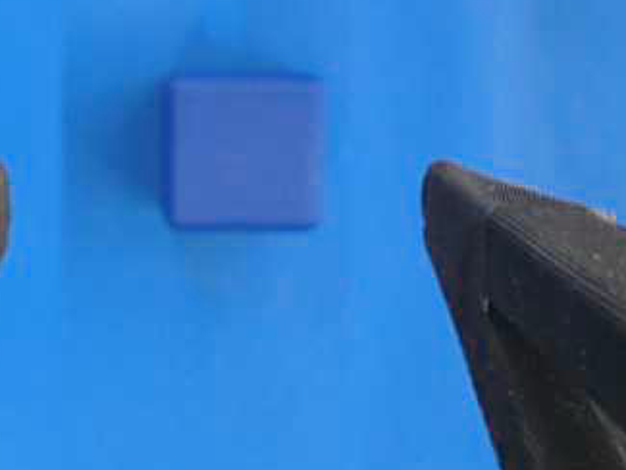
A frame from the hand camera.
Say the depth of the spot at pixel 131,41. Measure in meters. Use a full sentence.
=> The spot at pixel 131,41 appears at a camera distance of 0.316 meters.
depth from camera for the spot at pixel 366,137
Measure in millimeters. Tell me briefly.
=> The spot at pixel 366,137 sits 330 millimeters from the camera.
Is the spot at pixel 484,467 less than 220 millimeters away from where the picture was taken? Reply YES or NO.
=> NO
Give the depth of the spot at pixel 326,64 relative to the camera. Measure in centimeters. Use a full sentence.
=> The spot at pixel 326,64 lies at roughly 32.5 centimeters from the camera.
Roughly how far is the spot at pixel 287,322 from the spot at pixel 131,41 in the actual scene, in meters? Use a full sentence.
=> The vector from the spot at pixel 287,322 to the spot at pixel 131,41 has a length of 0.086 meters.
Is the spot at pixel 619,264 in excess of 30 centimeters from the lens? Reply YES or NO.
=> NO
